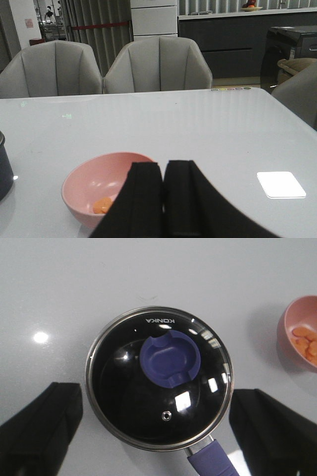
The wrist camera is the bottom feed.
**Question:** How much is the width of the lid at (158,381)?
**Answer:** 16.8 centimetres

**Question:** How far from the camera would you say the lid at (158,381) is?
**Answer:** 23.0 centimetres

